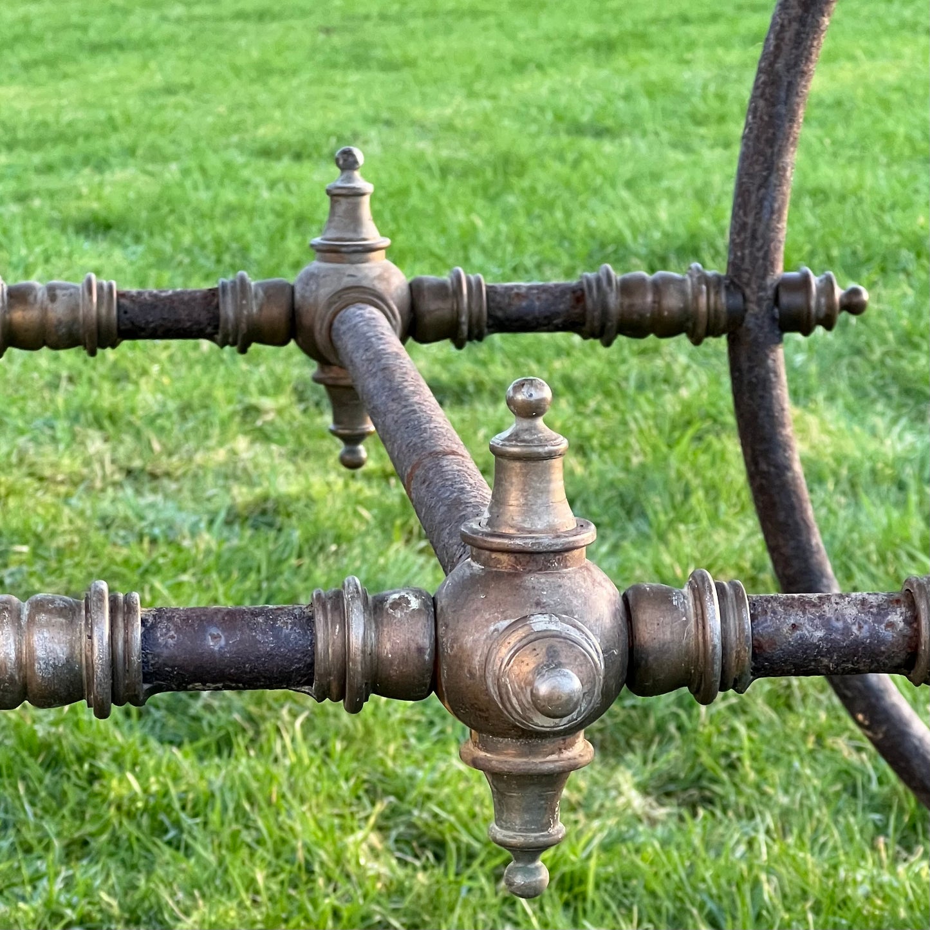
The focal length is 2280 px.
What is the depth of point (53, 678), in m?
0.677
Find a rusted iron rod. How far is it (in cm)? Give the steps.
Pixel: (412, 430)
Edge pixels: (351, 306), (464, 555)
Size in pixels = sqrt((464 - 351)^2 + (555 - 306)^2) = 273 px
Actual size ≈ 10.1 cm
Distance from the camera = focal length * actual size / size in pixels = 2280 * 10.1 / 273 = 84.4 cm
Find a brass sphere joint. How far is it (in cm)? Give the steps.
Pixel: (528, 638)
Edge pixels: (528, 378), (528, 894)
Size in pixels = 894 - 378 = 516 px
Actual size ≈ 15.4 cm
Distance from the camera = focal length * actual size / size in pixels = 2280 * 15.4 / 516 = 68.0 cm
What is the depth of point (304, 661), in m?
0.687
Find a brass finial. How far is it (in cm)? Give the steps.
Pixel: (529, 482)
Edge pixels: (529, 378), (529, 551)
Size in pixels = 551 - 378 = 173 px
Actual size ≈ 5.1 cm
Distance from the camera = focal length * actual size / size in pixels = 2280 * 5.1 / 173 = 67.2 cm
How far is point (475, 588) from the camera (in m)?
0.680
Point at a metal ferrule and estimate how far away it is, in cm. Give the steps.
Pixel: (660, 304)
Edge pixels: (585, 304), (741, 304)
Size in pixels = 741 - 585 = 156 px
Actual size ≈ 7.6 cm
Distance from the camera = focal length * actual size / size in pixels = 2280 * 7.6 / 156 = 111.1 cm
